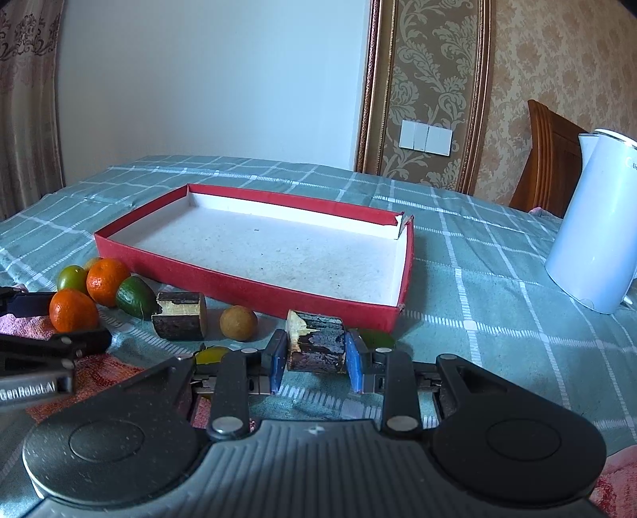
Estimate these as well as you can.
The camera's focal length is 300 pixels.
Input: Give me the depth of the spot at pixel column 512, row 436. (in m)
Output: The camera is 0.045m from the spot at pixel column 512, row 436.
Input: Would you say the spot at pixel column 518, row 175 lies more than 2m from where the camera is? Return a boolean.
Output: False
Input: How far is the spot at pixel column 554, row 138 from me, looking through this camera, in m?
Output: Roughly 0.754m from the viewpoint.
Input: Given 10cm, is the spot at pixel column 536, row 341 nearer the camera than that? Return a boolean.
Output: False
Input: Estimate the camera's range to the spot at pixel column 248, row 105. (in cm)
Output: Looks like 85.6cm.
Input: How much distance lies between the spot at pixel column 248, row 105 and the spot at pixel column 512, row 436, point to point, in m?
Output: ~1.018m
